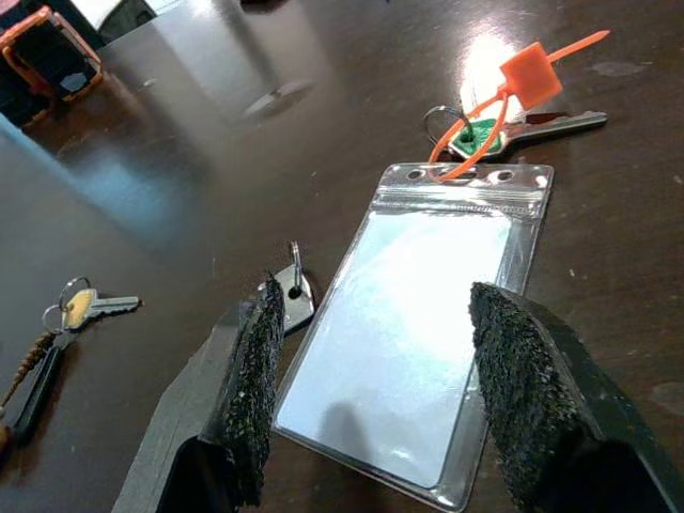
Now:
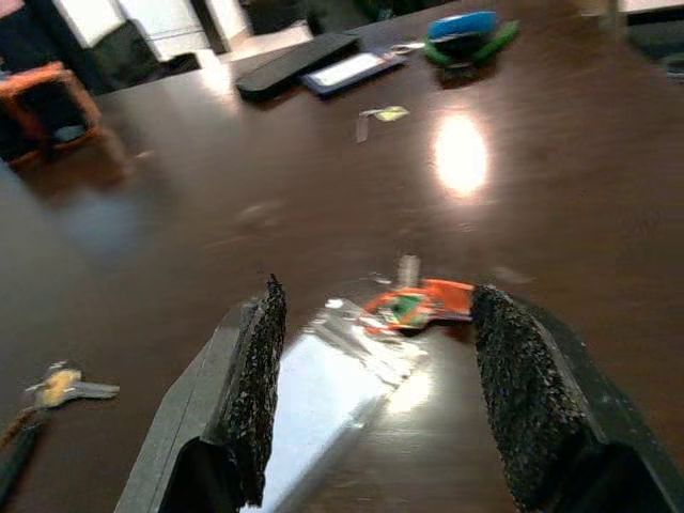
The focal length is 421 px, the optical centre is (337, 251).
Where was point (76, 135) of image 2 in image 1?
[81, 84]
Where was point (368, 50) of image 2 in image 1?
out of view
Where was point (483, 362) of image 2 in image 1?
on the gripper
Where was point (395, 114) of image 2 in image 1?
out of view
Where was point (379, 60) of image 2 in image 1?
out of view
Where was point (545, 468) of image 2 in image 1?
on the gripper
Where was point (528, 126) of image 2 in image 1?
out of view
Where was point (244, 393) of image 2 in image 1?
on the gripper
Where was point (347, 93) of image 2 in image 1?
out of view
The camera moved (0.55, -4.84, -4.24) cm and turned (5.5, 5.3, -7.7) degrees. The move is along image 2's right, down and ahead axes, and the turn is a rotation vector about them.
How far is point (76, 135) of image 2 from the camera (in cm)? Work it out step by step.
In image 1: (81, 84)
Lens distortion: small
With the camera's turn undone = (81, 84) rotated by (-5.5, -5.3, 7.7) degrees = (59, 85)
Disparity in y = 85 - 135 = -50 px
Pixels from centre = 85 - 251 = -166 px
Depth = (focal length * move down - pixels from centre * move ahead) / disparity = (421 * (-4.84) - (-166) * (-4.24)) / (-50) = (-2037.64 - 703.84) / (-50) = -2741.48 / (-50) = 54.8 cm
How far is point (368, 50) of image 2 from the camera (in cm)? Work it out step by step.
In image 1: out of view, so can't triangulate
Depth ≈ 47.0 cm
